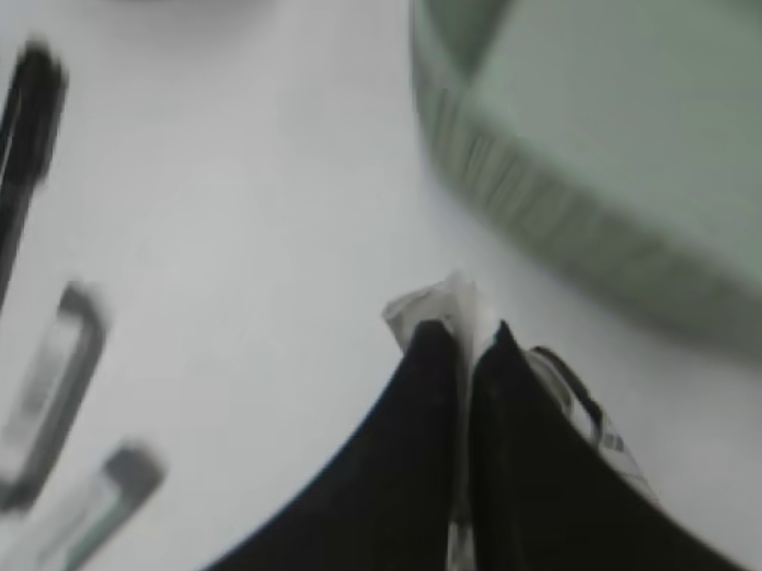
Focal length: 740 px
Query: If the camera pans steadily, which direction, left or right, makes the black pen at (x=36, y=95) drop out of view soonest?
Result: Right
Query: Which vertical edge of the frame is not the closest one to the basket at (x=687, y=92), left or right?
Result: Left
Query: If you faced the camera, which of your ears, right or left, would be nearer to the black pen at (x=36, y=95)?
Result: Right
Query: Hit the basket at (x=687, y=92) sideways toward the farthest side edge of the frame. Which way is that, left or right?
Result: Left
